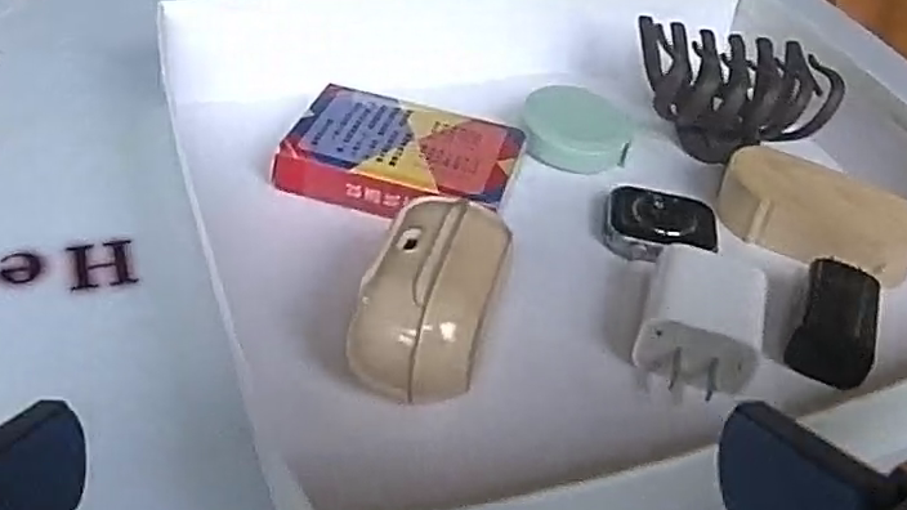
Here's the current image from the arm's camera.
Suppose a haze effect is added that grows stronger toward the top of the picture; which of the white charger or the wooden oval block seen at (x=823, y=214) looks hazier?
the wooden oval block
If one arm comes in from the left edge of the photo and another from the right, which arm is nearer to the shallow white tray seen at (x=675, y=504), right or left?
right
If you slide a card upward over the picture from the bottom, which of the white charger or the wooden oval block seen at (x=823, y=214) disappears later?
the wooden oval block
